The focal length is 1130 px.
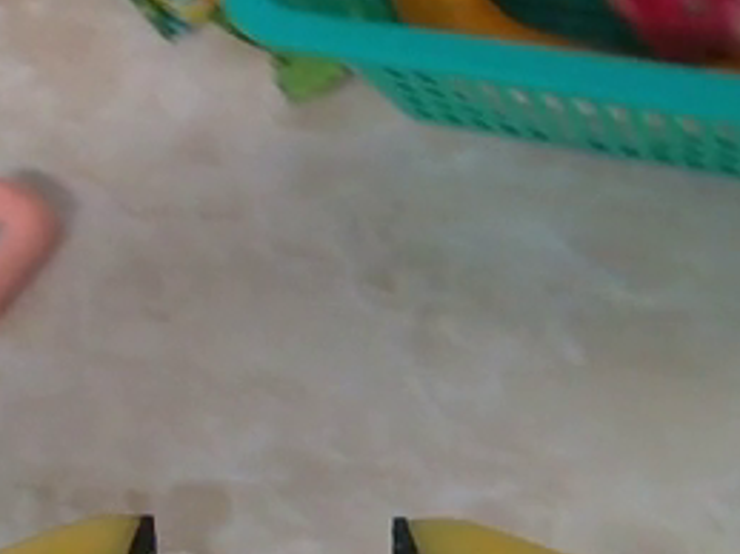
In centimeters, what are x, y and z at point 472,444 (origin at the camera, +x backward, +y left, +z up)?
(-38.3, -3.3, -5.4)

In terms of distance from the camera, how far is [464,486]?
378 millimetres

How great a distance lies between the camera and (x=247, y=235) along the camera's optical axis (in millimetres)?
432

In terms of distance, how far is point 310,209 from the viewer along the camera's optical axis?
16.97 inches

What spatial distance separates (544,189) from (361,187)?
68 mm

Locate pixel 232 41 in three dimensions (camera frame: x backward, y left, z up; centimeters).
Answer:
(-47.2, 5.9, 10.1)

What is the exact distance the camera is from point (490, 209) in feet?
1.36

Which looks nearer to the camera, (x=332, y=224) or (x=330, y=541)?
(x=330, y=541)

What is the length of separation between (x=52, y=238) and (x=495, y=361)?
182 millimetres

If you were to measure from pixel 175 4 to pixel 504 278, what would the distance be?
18.4cm

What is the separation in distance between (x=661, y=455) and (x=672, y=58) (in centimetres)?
12.9

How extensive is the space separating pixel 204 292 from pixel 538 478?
0.14m

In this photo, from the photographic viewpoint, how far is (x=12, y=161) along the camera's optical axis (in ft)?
1.55

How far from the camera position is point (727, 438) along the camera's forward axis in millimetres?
367

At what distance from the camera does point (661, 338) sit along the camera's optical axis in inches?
15.10

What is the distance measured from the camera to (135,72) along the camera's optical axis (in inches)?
18.78

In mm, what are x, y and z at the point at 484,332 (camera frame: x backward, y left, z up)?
(-397, -39, -18)

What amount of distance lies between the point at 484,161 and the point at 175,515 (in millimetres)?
169

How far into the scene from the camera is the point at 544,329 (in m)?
0.39
